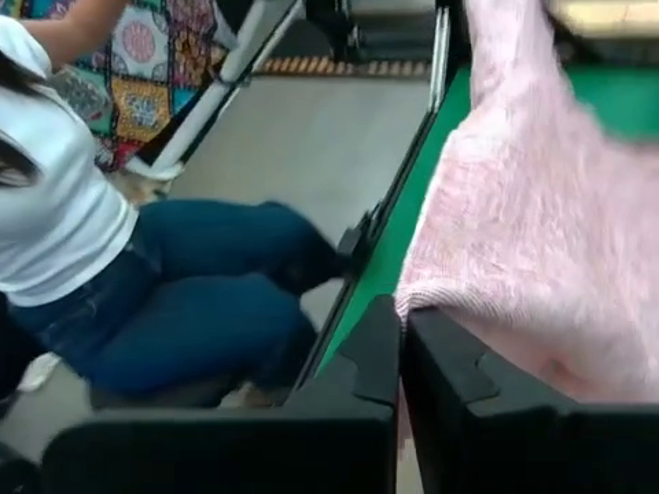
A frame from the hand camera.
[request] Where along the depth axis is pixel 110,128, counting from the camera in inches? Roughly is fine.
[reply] 93 inches from the camera.
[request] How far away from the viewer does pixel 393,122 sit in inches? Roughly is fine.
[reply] Around 82 inches.
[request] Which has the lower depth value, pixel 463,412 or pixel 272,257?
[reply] That would be pixel 463,412.
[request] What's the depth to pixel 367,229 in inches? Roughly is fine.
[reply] Its depth is about 26 inches.
